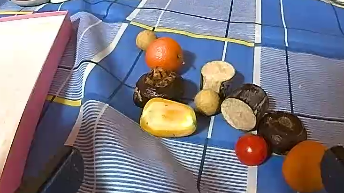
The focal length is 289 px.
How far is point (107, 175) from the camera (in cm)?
18.6
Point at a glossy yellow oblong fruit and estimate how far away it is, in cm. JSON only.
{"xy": [168, 118], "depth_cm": 22.9}
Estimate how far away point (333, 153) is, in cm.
9.3
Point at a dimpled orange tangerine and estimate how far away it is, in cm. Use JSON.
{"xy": [163, 54], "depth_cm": 28.4}
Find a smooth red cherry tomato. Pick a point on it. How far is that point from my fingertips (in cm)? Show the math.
Where the fingertips would meet: at (203, 141), depth ≈ 12.9 cm
Smooth red cherry tomato: at (252, 148), depth ≈ 21.5 cm
Ahead = object depth − fingertip depth = 21.5 − 12.9 = 8.6 cm
Right of the fingertips ≈ 3.8 cm
Down from the fingertips ≈ 3.1 cm
Distance = √(ahead² + right² + down²) = √(8.6² + 3.8² + 3.1²) = 9.9 cm
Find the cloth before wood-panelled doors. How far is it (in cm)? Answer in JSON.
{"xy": [317, 51], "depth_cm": 35.3}
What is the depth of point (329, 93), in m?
0.29
